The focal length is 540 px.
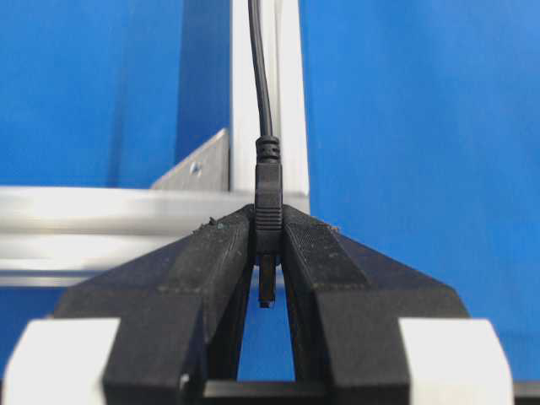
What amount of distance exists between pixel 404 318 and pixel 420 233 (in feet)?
0.571

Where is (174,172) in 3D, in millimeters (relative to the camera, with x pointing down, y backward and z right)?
(-10, -211, -34)

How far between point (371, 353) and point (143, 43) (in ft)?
0.742

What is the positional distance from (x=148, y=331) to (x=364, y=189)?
0.186 meters

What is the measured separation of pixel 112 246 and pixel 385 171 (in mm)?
126

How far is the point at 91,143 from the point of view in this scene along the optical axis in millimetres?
233

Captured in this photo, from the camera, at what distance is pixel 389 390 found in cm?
6.0

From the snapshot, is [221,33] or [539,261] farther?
[221,33]

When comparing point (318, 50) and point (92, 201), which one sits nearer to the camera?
point (92, 201)

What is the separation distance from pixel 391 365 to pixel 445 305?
0.045ft

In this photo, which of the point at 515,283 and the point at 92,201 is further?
the point at 515,283

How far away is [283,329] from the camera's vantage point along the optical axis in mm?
210

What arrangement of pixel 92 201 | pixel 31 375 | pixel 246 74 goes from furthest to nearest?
pixel 246 74
pixel 92 201
pixel 31 375

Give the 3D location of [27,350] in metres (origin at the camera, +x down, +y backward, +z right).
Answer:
(0.018, -0.064, -0.028)

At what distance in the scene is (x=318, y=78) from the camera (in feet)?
0.864

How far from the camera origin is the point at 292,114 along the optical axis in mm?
224

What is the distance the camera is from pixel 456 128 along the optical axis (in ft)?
0.857

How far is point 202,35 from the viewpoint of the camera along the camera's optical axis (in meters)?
0.264

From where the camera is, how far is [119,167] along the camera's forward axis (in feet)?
0.754

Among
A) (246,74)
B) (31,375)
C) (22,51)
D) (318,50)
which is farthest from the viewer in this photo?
(318,50)

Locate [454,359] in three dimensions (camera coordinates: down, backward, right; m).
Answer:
(0.019, -0.063, 0.023)

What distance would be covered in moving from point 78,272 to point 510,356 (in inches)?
6.80

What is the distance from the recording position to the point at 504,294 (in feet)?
0.749
